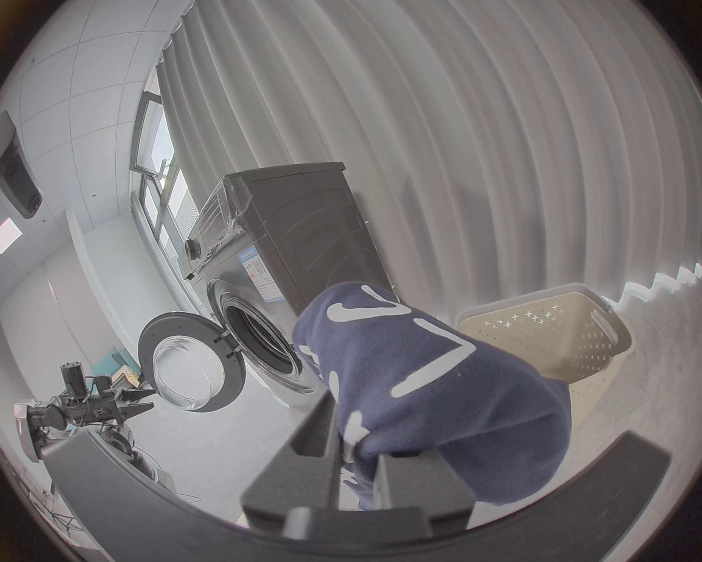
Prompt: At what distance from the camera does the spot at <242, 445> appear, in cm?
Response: 69.6 centimetres.

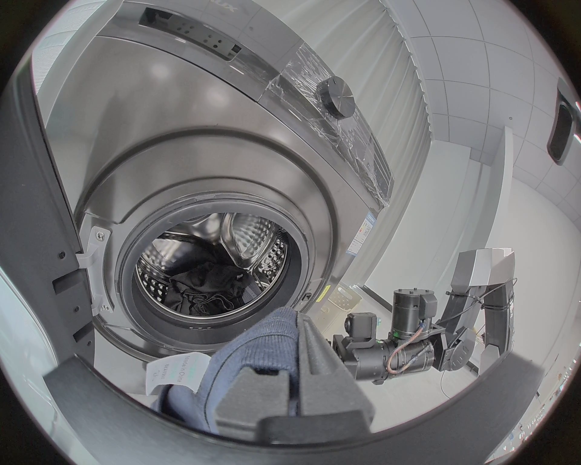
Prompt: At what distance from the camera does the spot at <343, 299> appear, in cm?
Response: 95.9 centimetres.

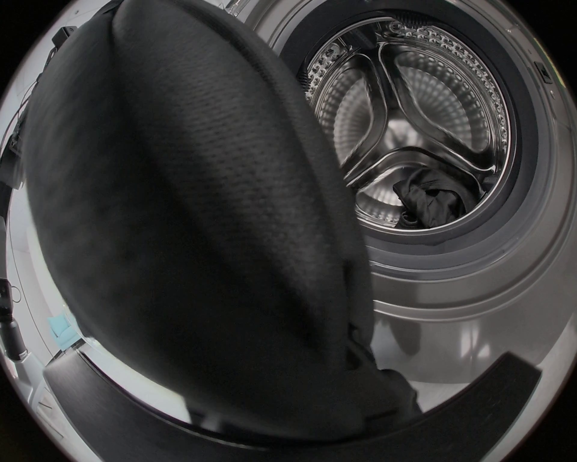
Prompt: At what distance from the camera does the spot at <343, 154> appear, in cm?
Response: 40.7 centimetres.

